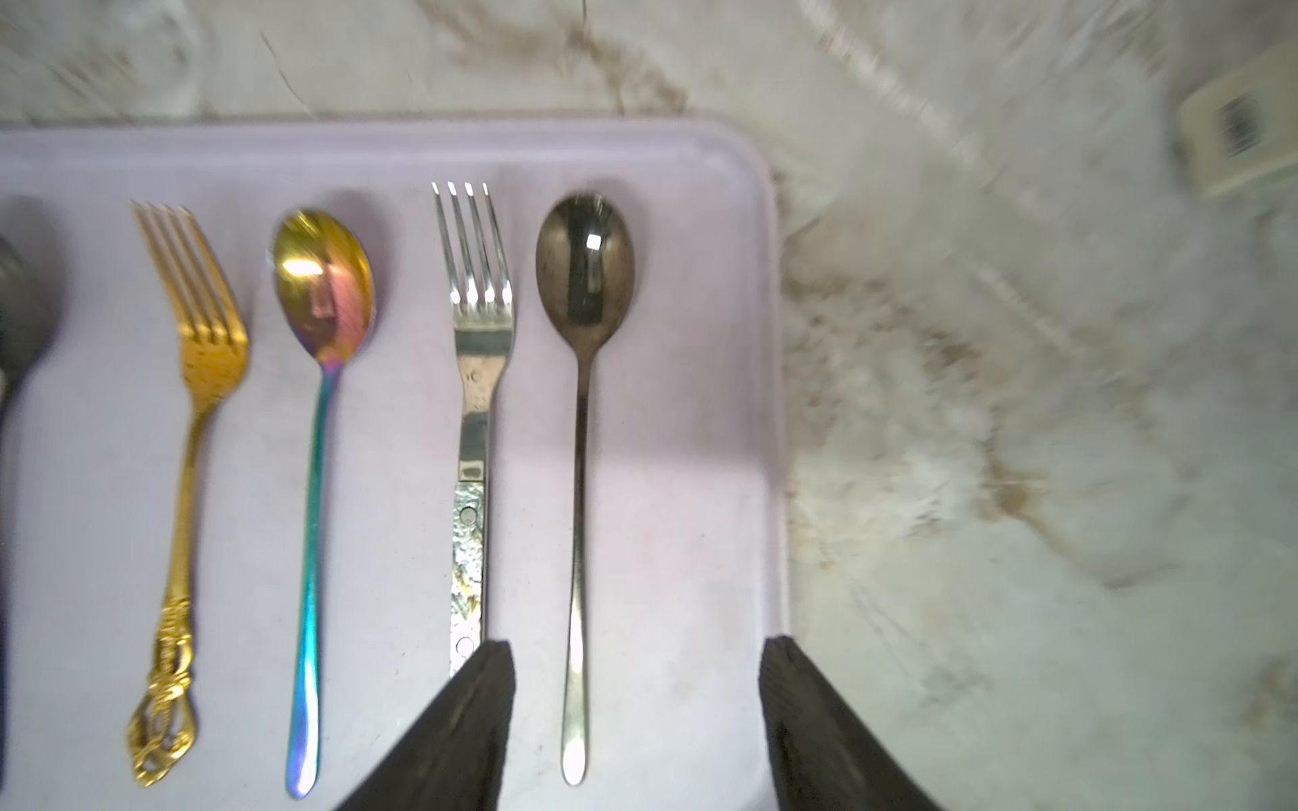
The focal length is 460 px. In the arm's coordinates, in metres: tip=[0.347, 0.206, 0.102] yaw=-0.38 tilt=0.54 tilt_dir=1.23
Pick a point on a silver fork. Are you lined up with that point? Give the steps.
Silver fork: at (480, 294)
Where the gripper would land: (647, 556)
Error right in the picture ≈ -0.069 m
Error up in the picture ≈ 0.100 m
Picture right, in the arm's axes = (cos(yaw), sin(yaw)) = (cos(-0.38), sin(-0.38)) = (0.929, -0.371)
Picture up, in the arm's axes = (-sin(yaw), cos(yaw)) = (0.371, 0.929)
Move = error right * picture right + error up * picture up = -0.069 * (0.929, -0.371) + 0.100 * (0.371, 0.929) = (-0.027, 0.118) m
Target = tip + move = (0.347, 0.206) + (-0.027, 0.118) = (0.320, 0.324) m
Length of the move = sqrt((-0.027)^2 + 0.118^2) = 0.121 m
Lined up (within 0.02 m)? 0.121 >= 0.02, so no
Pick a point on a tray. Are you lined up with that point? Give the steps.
Tray: at (687, 598)
Where the gripper would land: (647, 556)
Error right in the picture ≈ 0.016 m
Error up in the picture ≈ -0.015 m
Picture right, in the arm's axes = (cos(yaw), sin(yaw)) = (cos(-0.38), sin(-0.38)) = (0.929, -0.371)
Picture up, in the arm's axes = (-sin(yaw), cos(yaw)) = (0.371, 0.929)
Move = error right * picture right + error up * picture up = 0.016 * (0.929, -0.371) + (-0.015) * (0.371, 0.929) = (0.009, -0.020) m
Target = tip + move = (0.347, 0.206) + (0.009, -0.020) = (0.356, 0.186) m
Length of the move = sqrt(0.009^2 + (-0.020)^2) = 0.022 m
Lined up (within 0.02 m)? 0.022 >= 0.02, so no
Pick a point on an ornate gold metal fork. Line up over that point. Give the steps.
Ornate gold metal fork: at (213, 339)
Where the gripper would land: (647, 556)
Error right in the picture ≈ -0.173 m
Error up in the picture ≈ 0.080 m
Picture right, in the arm's axes = (cos(yaw), sin(yaw)) = (cos(-0.38), sin(-0.38)) = (0.929, -0.371)
Picture up, in the arm's axes = (-sin(yaw), cos(yaw)) = (0.371, 0.929)
Move = error right * picture right + error up * picture up = -0.173 * (0.929, -0.371) + 0.080 * (0.371, 0.929) = (-0.131, 0.139) m
Target = tip + move = (0.347, 0.206) + (-0.131, 0.139) = (0.216, 0.345) m
Length of the move = sqrt((-0.131)^2 + 0.139^2) = 0.191 m
Lined up before moving (within 0.02 m)? 0.191 >= 0.02, so no
